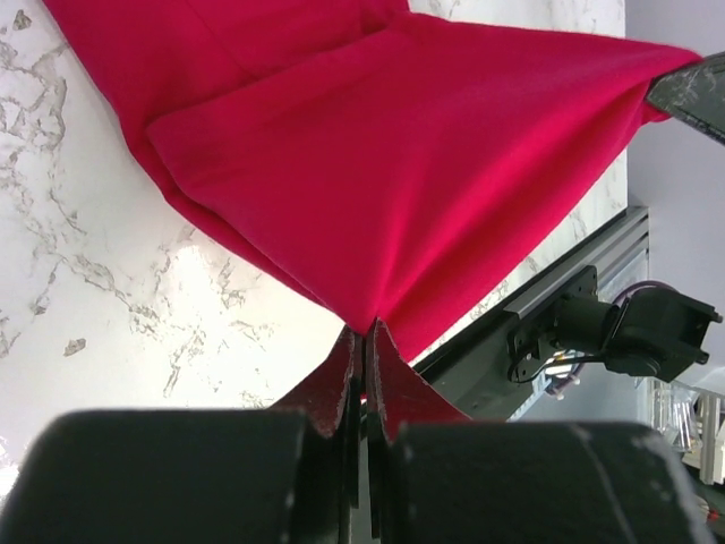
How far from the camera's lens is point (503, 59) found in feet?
0.731

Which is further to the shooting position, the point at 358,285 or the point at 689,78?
the point at 689,78

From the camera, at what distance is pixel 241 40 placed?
0.241 meters

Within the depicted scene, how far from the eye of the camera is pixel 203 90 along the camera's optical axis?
0.230 metres

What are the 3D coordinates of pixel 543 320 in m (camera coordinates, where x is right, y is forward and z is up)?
(0.201, 0.510, -0.054)

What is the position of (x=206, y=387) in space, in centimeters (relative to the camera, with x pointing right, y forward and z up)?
(-9.9, 26.9, -6.9)

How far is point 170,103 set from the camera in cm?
22.4

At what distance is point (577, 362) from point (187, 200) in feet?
1.451

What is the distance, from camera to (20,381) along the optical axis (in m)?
0.209

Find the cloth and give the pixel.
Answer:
(384, 159)

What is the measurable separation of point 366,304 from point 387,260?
0.062ft

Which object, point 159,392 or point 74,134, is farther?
point 159,392

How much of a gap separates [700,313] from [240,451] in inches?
20.30

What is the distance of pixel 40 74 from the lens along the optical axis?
0.198m

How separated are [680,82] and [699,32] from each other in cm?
50.7

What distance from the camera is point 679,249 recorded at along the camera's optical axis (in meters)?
0.698

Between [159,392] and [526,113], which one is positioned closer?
[526,113]

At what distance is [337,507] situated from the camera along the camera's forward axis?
6.0 centimetres
